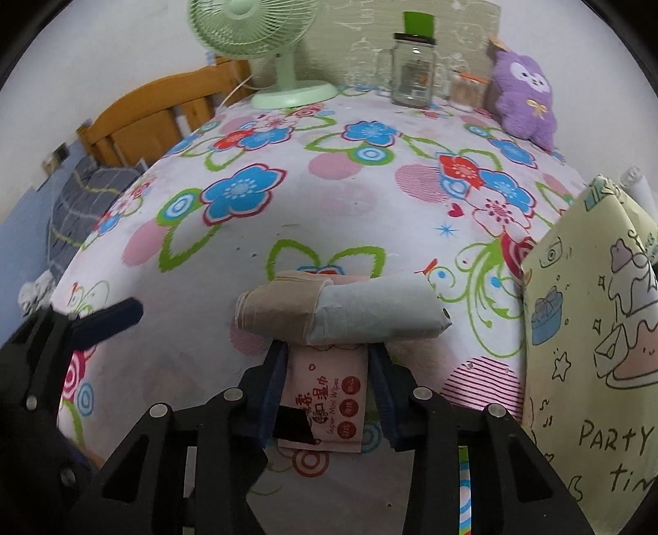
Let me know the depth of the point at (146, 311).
149 millimetres.
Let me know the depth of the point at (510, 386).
106 millimetres.
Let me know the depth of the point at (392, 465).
94 millimetres.
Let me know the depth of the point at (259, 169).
237 millimetres.
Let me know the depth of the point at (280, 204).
200 millimetres.
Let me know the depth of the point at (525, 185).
210 millimetres.
